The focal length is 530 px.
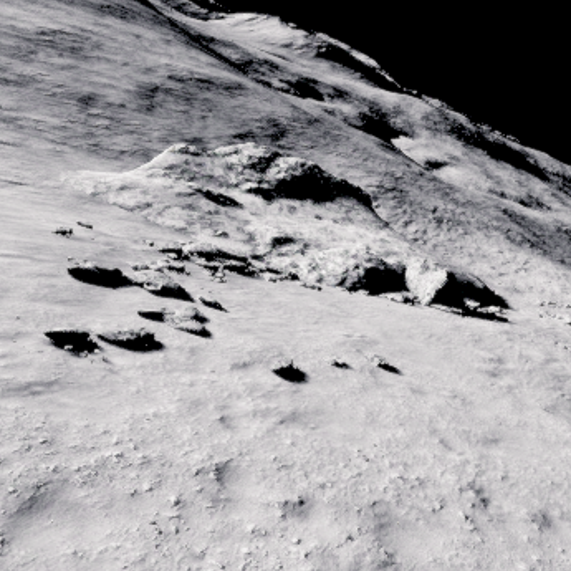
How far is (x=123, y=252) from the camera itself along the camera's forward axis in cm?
1878

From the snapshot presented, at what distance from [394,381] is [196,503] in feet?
22.0

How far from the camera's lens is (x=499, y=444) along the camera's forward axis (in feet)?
34.0

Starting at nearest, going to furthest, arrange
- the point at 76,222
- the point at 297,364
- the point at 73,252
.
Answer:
the point at 297,364, the point at 73,252, the point at 76,222

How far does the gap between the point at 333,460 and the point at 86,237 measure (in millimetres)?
14393

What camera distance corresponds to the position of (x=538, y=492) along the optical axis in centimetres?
894

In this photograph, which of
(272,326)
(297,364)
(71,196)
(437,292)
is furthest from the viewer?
(71,196)

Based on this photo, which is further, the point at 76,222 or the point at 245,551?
the point at 76,222

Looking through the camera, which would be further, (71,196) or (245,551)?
(71,196)

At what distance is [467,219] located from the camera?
7241 centimetres

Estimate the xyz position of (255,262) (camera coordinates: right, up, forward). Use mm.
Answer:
(-1359, 1195, 25848)

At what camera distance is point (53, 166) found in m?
32.5

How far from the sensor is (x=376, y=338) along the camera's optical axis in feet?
50.4

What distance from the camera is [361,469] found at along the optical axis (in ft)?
26.8

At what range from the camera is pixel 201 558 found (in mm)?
5771

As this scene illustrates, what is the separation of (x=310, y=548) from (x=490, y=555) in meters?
2.58

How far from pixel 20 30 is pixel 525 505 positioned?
282 feet

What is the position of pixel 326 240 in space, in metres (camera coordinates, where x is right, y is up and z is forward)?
(2.66, 2.85, 32.68)

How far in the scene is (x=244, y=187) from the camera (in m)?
40.0

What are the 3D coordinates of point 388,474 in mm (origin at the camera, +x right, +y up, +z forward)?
(1606, -2876, 8235)

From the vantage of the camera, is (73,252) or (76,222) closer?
(73,252)

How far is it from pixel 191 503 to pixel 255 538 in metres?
0.87

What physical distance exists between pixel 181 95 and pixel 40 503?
76.1 m
